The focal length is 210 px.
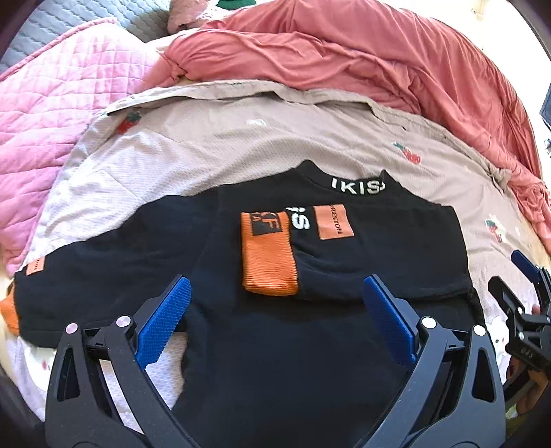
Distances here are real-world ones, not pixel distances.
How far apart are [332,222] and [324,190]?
50mm

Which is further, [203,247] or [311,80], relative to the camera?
[311,80]

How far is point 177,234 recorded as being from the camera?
20.1 cm

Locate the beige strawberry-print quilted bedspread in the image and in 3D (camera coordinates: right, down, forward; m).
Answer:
(214,138), at (-0.098, -0.132, 0.314)

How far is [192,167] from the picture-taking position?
271 mm

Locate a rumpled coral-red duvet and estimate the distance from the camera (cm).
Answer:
(362,59), 38.6 cm

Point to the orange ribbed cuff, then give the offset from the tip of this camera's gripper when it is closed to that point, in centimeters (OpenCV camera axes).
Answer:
[269,255], offset (-0.5, -0.1, 7.0)

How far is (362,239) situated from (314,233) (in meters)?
0.058

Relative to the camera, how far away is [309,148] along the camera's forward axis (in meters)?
0.306

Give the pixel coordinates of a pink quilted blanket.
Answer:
(52, 114)

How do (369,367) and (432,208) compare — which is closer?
(369,367)

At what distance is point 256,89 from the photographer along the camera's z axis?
1.231 feet

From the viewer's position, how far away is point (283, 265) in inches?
7.68

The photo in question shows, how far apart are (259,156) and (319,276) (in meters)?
0.190

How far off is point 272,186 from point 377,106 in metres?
0.393

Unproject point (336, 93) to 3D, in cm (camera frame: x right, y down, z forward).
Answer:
(13.9, -28.3, 40.1)

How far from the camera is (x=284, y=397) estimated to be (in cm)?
12.6

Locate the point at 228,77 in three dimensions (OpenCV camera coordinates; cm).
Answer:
(-11.0, -33.6, 40.8)

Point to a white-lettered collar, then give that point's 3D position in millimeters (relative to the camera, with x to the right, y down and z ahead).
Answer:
(357, 186), at (114, -46, 277)

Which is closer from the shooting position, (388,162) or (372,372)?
(372,372)

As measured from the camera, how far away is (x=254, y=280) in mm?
181

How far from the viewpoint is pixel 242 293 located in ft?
0.601
